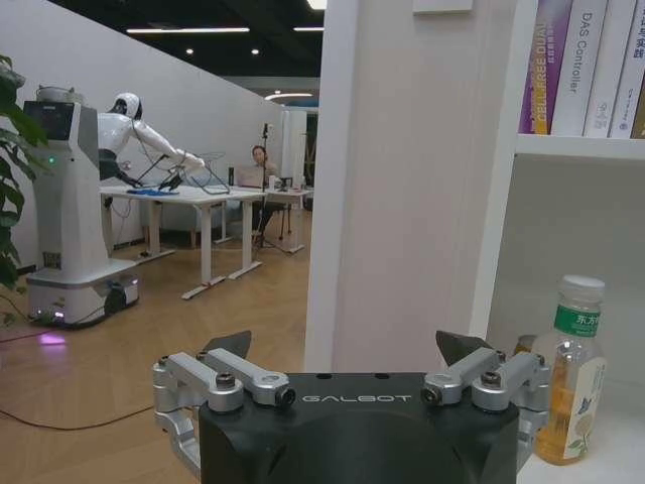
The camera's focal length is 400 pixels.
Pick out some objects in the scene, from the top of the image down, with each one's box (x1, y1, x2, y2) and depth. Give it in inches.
1. white book: [551, 0, 608, 136], 15.4 in
2. white book: [585, 0, 637, 138], 15.0 in
3. purple book: [519, 0, 572, 134], 16.0 in
4. laptop: [235, 166, 263, 189], 174.7 in
5. white table: [101, 186, 263, 300], 118.3 in
6. plastic tea bottle: [532, 275, 606, 465], 15.9 in

